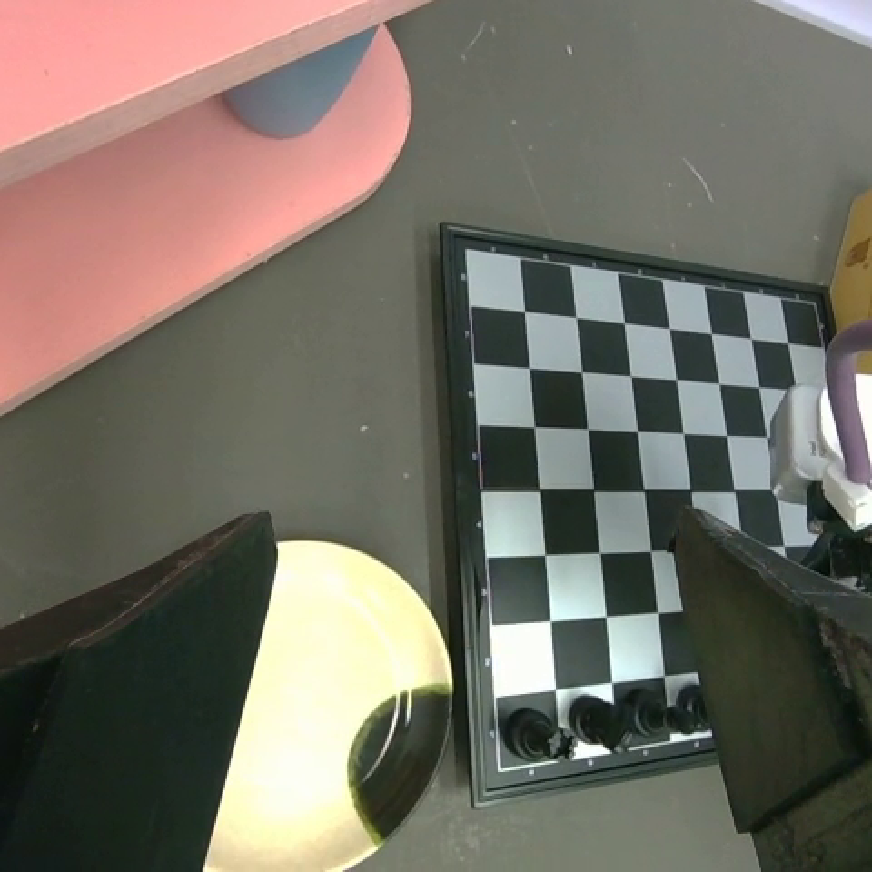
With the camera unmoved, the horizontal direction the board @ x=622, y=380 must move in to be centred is left.
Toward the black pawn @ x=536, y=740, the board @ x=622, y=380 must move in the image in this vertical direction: down.
